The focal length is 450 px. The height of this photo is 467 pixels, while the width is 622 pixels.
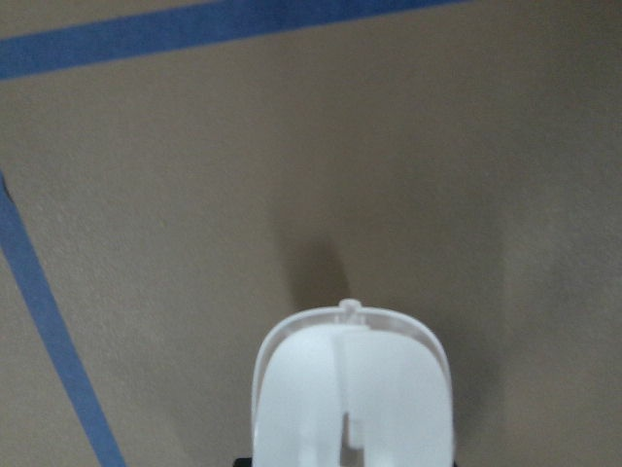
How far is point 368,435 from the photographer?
142 millimetres

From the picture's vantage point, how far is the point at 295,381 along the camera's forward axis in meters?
0.142

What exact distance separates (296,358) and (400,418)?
38 millimetres

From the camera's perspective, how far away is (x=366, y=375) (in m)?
0.142

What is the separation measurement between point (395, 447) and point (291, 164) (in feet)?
0.312

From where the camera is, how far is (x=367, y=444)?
0.142 metres

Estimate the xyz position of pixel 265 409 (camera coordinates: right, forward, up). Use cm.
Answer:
(-1.5, 14.5, -5.6)

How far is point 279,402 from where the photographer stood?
143 millimetres

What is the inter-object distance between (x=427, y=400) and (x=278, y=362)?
50mm

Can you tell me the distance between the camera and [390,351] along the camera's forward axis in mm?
143

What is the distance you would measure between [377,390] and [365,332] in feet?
0.061

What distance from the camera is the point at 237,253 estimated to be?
0.155 metres

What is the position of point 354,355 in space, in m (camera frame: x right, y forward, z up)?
(0.013, 0.141, -0.038)

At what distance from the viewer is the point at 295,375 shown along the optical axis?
14.2cm

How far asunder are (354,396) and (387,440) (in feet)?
0.058

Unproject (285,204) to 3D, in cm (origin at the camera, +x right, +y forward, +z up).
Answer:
(-0.8, 14.7, 1.0)

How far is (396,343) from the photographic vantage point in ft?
0.472

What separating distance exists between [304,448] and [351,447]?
0.051 feet
